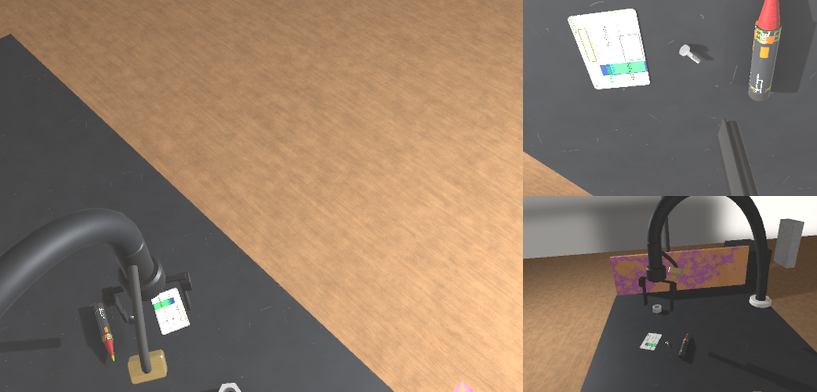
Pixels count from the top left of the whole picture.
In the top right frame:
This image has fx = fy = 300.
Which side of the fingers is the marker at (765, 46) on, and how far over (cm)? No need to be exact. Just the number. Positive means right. 11
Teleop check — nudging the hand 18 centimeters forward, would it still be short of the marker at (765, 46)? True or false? false
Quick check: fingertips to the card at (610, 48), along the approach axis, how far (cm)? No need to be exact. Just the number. 11
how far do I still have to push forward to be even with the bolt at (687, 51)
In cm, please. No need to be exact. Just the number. 10
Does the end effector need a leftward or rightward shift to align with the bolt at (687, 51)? right
